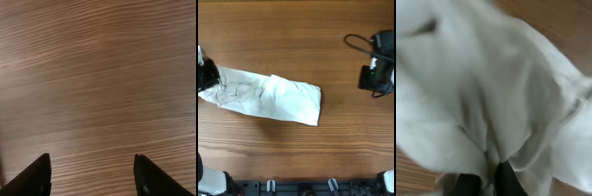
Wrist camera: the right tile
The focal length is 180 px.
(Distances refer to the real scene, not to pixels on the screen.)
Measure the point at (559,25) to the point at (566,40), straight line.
22 millimetres.
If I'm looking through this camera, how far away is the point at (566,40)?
235 millimetres.
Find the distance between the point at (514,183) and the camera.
63 millimetres.
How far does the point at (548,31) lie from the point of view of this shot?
223 millimetres.
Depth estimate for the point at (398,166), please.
232 millimetres.
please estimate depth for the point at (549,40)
228 millimetres.
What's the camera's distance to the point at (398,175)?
237 millimetres.
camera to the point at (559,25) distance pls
225 millimetres.
